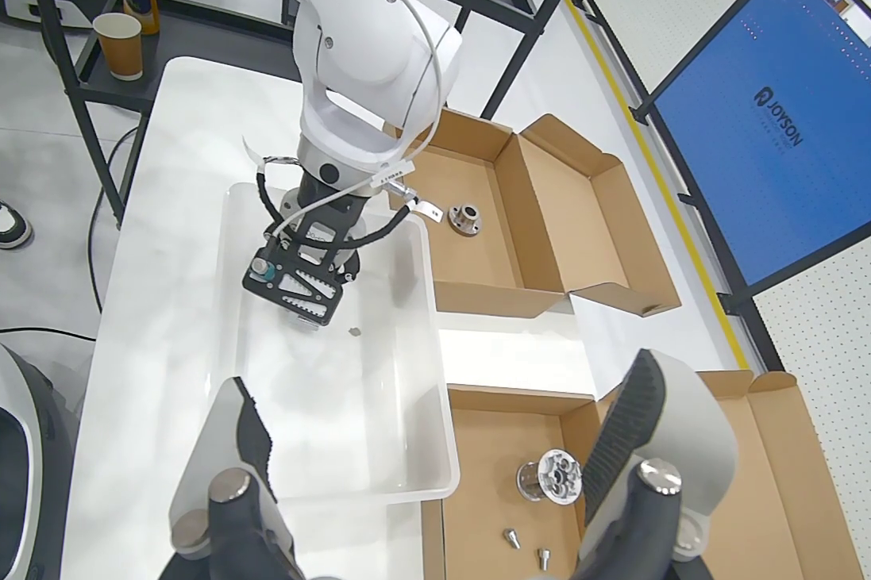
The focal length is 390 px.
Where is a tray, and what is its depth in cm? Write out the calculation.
Location: (349, 398)
Opposite edges: (215, 358), (437, 327)
Span in pixels = √((437 − 215)² + (358 − 327)²) = 224 px
Physical span ≈ 21.4 cm
Depth = focal length × physical span / span in pixels = 390 × 21.4 / 224 = 37.3 cm
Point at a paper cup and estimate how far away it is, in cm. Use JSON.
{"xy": [117, 32], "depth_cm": 48.0}
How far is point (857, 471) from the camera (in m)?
1.338
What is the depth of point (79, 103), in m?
0.532
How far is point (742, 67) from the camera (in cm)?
156.9
